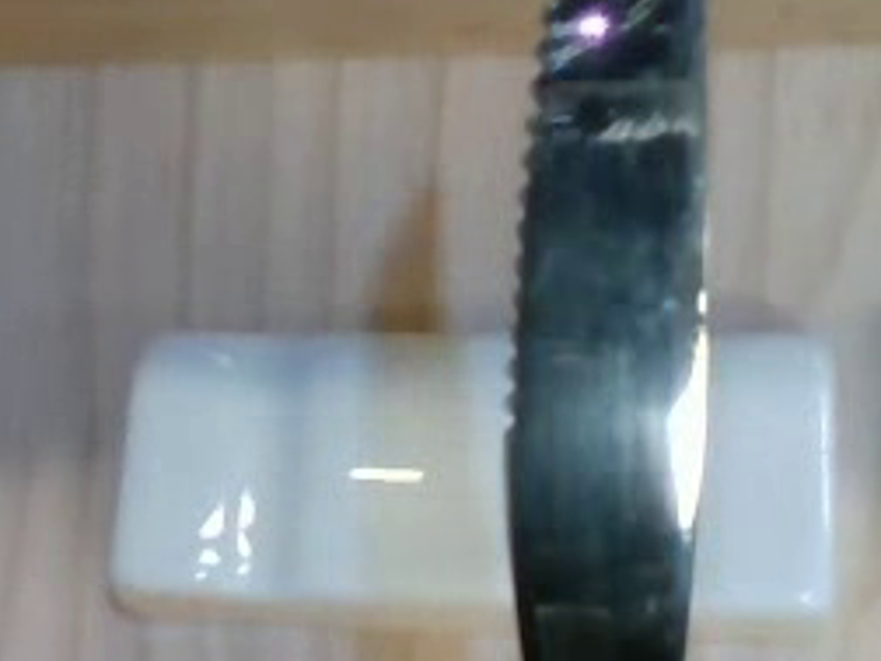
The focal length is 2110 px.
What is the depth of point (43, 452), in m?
0.340
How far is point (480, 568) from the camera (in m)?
0.301
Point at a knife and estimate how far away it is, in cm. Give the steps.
Pixel: (610, 316)
Edges: (517, 265), (699, 275)
Apparent size = √((699 - 517)² + (275 - 265)²) = 182 px
True size ≈ 1.3 cm
Distance = focal length × true size / apparent size = 2110 × 1.3 / 182 = 15.1 cm
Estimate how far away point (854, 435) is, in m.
0.316
